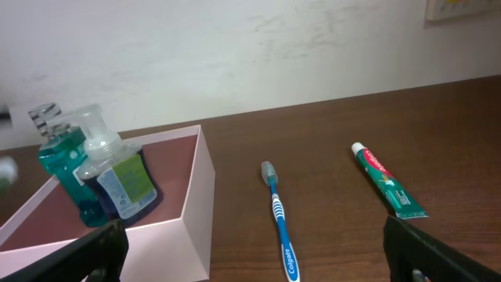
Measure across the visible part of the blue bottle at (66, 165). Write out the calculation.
Physical size ≈ 16.0 cm
Endpoints: (49, 103), (81, 220)
Size in pixels = √((81 - 49)² + (220 - 103)²) = 121 px
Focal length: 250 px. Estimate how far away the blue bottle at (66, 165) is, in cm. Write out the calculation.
Depth = focal length × physical size / size in pixels = 250 × 16.0 / 121 = 33.1 cm
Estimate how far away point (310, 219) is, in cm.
30.9
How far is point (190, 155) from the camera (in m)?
0.403
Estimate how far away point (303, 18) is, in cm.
50.9
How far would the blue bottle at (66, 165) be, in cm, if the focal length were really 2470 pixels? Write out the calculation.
Depth = focal length × physical size / size in pixels = 2470 × 16.0 / 121 = 326.6 cm
